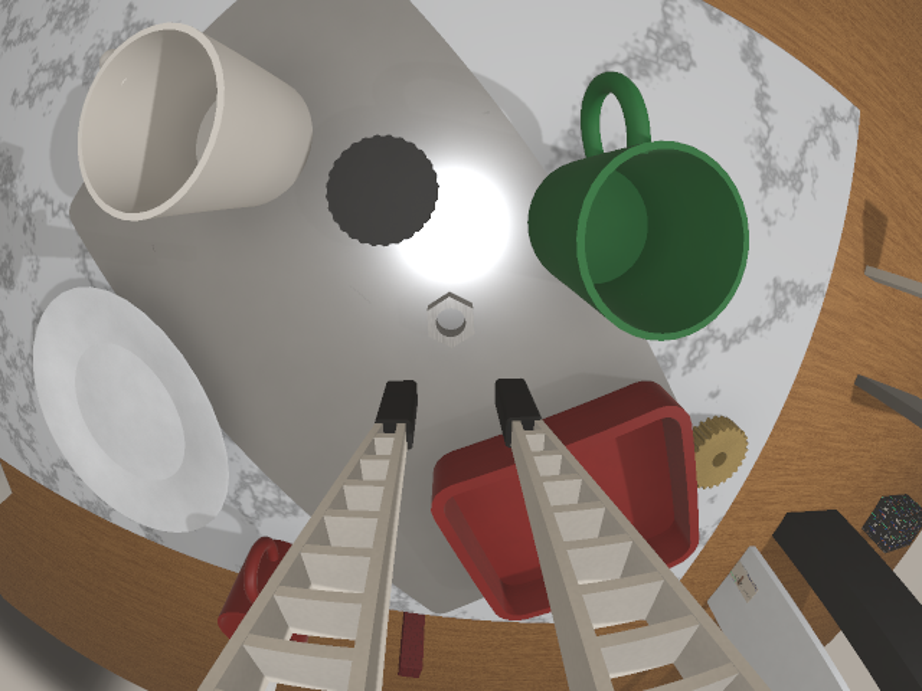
Am I, at my fingertips, closer than 0.29 metres to the mug at (641, 225)? True or false?
True

If the end effector should aim straight at the mug at (172, 124), what in-plane move is needed? A rough figure will do.
0.15 metres to the left, 0.11 metres up

You're looking through the wrist camera. How would you move to aim straight at the tray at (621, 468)? A rough figure will do.
0.12 metres to the right, 0.13 metres down

